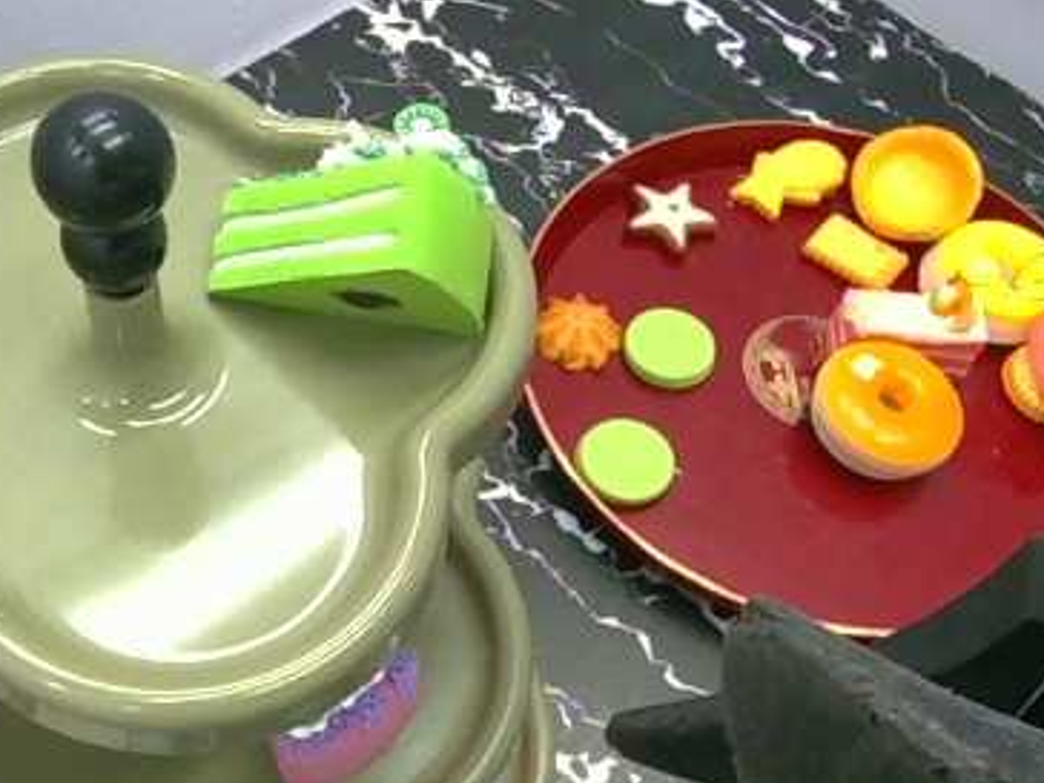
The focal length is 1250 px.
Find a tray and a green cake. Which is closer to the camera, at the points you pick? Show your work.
Tray: at (775, 526), depth ~ 56.4 cm
Green cake: at (354, 239), depth ~ 28.5 cm
Depths: 28.5 < 56.4
Answer: green cake
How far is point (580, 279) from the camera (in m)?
0.638
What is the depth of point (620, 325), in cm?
62.3
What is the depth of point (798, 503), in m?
0.571
